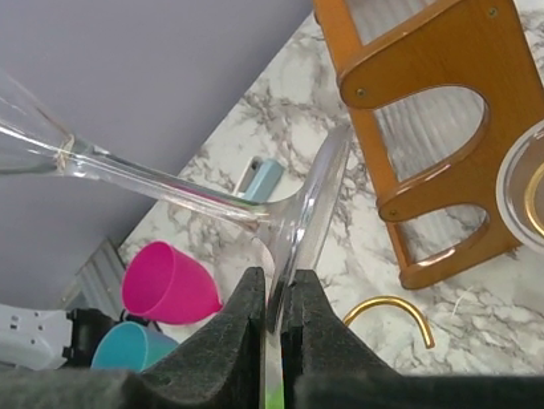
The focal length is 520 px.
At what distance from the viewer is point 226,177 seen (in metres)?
0.829

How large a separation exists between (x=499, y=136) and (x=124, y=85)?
0.628 metres

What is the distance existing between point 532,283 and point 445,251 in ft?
0.284

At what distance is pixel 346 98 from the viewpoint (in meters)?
0.321

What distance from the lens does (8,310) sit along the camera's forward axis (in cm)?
61.4

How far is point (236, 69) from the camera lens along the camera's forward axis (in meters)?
0.919

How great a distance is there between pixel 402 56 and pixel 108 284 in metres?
0.725

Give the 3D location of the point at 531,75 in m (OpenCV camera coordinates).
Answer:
(0.166, -0.083, 0.324)

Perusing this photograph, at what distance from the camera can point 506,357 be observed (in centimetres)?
46.8

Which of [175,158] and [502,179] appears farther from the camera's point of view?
[175,158]

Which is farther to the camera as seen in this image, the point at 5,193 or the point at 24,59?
the point at 5,193

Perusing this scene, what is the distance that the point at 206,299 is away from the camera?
59.3cm

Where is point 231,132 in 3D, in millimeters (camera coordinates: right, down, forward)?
(-66, -119, 873)

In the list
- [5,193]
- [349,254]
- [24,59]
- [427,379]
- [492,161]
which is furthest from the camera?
[5,193]

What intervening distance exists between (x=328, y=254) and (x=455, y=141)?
0.668ft

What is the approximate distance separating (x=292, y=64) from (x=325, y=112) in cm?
14.3

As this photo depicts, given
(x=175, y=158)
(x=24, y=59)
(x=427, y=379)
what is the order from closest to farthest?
(x=427, y=379) < (x=24, y=59) < (x=175, y=158)

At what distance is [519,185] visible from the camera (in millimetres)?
214

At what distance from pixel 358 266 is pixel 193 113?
0.453 m

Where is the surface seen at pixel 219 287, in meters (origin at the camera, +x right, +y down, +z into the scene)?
(-0.072, 0.116, 0.733)

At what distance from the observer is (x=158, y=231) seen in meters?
0.875

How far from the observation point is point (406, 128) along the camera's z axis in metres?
0.656

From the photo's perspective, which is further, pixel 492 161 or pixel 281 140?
pixel 281 140
